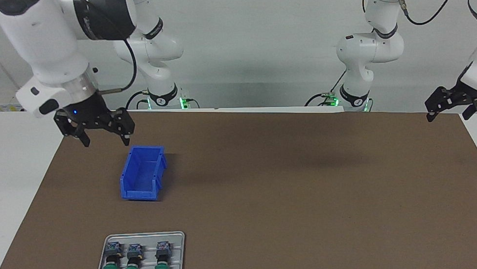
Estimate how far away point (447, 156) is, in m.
1.132
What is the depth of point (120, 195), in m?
0.987
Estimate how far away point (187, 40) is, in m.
1.629
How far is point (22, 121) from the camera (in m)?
1.186
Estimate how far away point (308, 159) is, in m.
1.108
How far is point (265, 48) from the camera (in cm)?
169.3
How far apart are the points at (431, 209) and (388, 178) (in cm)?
16.5
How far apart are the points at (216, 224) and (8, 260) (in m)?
0.600
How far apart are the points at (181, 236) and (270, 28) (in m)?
1.214
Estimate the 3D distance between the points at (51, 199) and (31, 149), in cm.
26.1
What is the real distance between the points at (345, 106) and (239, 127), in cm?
49.1
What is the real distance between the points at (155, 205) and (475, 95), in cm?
91.1
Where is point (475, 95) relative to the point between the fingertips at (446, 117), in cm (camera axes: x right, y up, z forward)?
-1.6, 2.4, -12.2
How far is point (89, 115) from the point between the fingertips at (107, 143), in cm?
13.5
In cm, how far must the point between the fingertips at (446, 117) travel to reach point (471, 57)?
19.9
